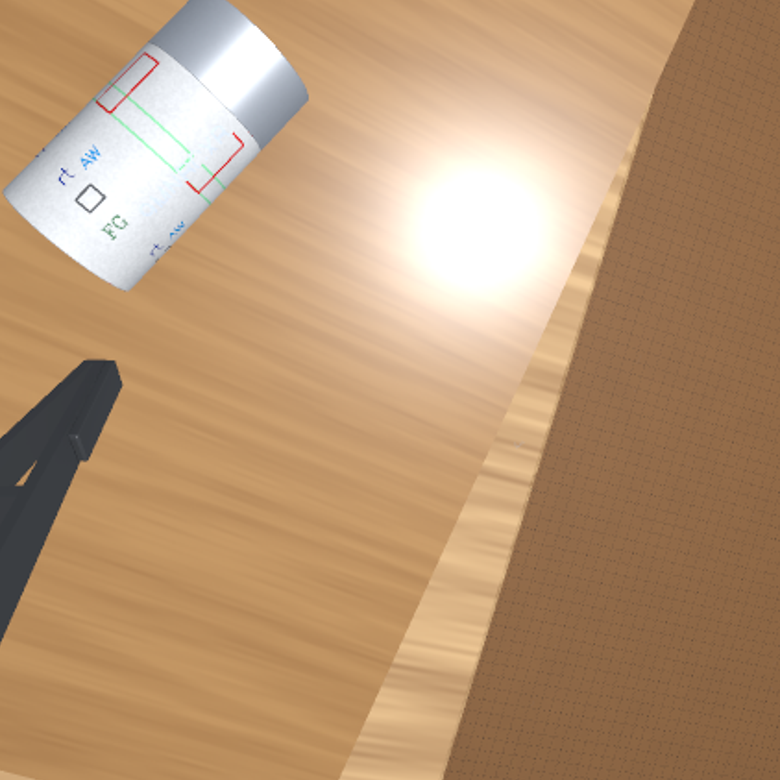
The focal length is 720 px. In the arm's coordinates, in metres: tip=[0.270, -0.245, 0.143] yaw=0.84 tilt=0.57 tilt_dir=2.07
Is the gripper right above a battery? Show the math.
Battery: at (159, 141)
Spot straight below the gripper: (369, 315)
Gap right in the picture ≈ -0.048 m
Gap up in the picture ≈ 0.040 m
Picture right, in the arm's axes = (cos(yaw), sin(yaw)) = (cos(0.84), sin(0.84)) = (0.667, 0.745)
Picture up, in the arm's axes = (-sin(yaw), cos(yaw)) = (-0.745, 0.667)
Move = gap right * picture right + gap up * picture up = -0.048 * (0.667, 0.745) + 0.040 * (-0.745, 0.667) = (-0.062, -0.009) m
Goal = tip + move = (0.270, -0.245) + (-0.062, -0.009) = (0.208, -0.254) m
Distance to move = sqrt((-0.062)^2 + (-0.009)^2) = 0.063 m
Lined up (within 0.02 m)? 0.063 >= 0.02, so no
